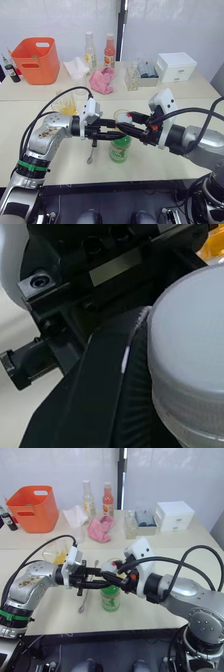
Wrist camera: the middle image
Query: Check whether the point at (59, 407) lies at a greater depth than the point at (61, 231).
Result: nope
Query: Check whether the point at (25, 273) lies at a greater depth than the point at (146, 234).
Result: yep
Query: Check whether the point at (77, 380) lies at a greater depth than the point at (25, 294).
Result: nope
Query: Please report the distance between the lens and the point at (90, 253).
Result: Somewhere near 13.7 cm.
